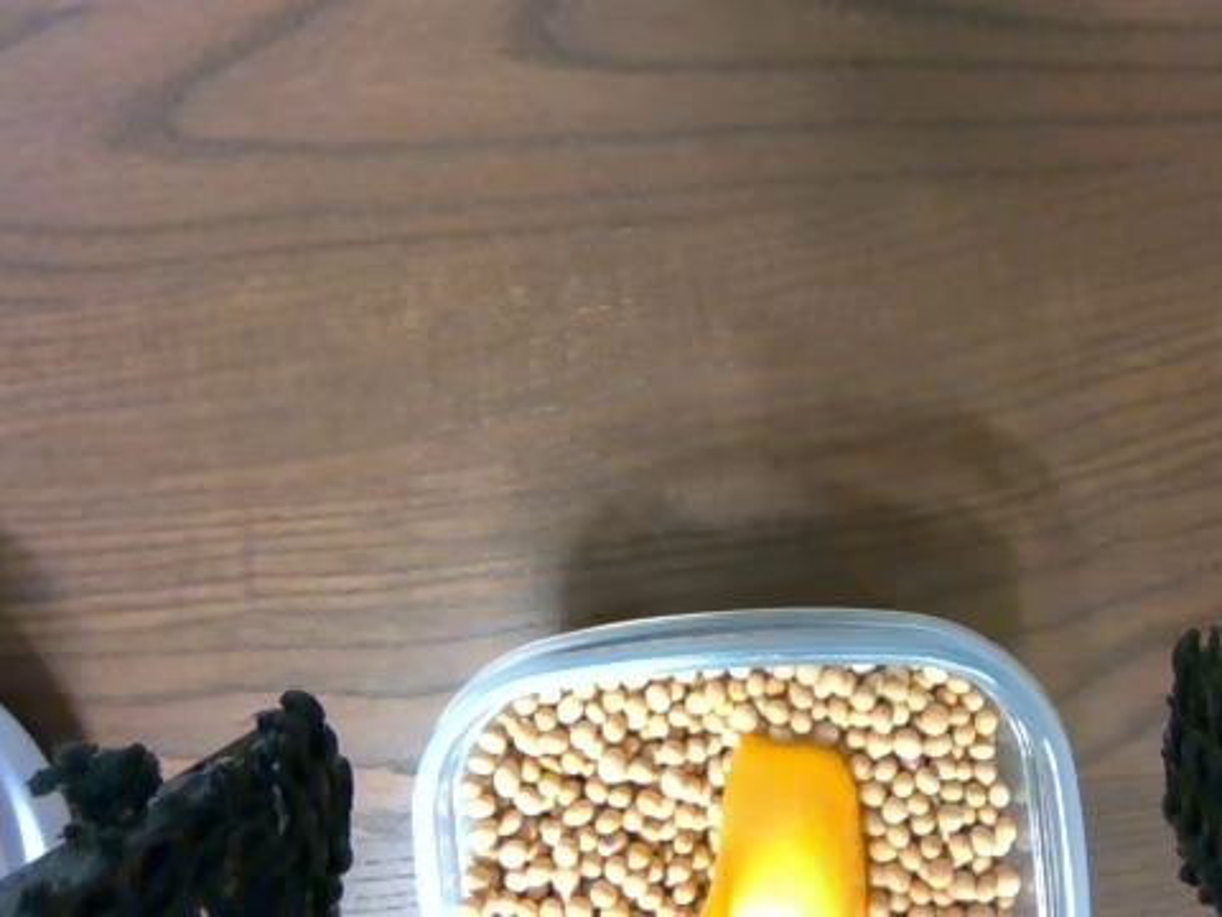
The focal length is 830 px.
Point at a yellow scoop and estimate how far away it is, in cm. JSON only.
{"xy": [793, 829], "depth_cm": 19.1}
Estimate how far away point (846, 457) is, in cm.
26.5
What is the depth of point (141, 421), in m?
0.28
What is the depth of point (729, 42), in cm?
26.2
